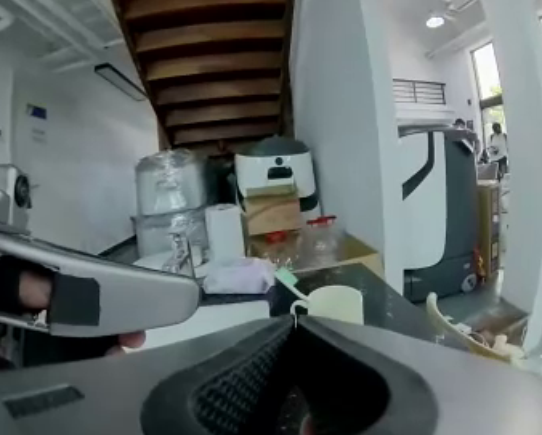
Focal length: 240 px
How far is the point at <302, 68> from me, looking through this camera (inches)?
It's 75.5 in away.
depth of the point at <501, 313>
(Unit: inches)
The camera is 39.5 in from the point at <501, 313>.
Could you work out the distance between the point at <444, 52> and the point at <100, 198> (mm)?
~9065 mm
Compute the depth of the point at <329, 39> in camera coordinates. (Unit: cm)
Roughly 119.5 cm.
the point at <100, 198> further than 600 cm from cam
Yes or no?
No
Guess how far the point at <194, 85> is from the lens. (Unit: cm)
About 206.2 cm from the camera.
